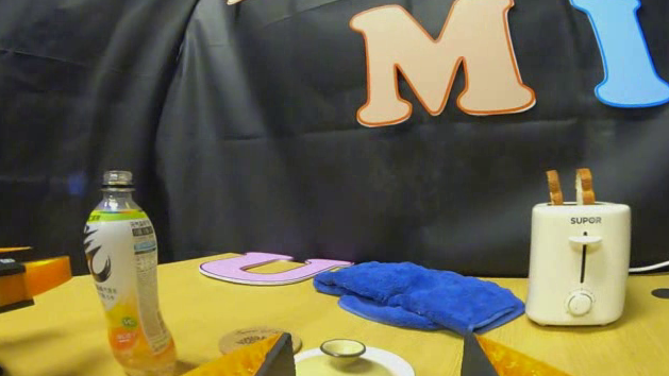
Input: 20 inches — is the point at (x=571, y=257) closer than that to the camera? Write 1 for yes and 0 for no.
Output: 1
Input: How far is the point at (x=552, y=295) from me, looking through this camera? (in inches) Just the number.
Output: 13.7
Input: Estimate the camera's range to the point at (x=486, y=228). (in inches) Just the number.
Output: 25.8
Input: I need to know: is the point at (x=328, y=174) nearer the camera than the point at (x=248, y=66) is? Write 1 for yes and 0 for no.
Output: 1
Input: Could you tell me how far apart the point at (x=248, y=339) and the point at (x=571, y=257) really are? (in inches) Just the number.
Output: 16.3
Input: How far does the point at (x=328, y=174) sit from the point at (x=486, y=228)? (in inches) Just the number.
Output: 16.1
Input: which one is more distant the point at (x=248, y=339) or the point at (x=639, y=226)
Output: point at (x=639, y=226)
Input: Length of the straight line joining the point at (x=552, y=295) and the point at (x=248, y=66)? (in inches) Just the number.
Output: 40.9
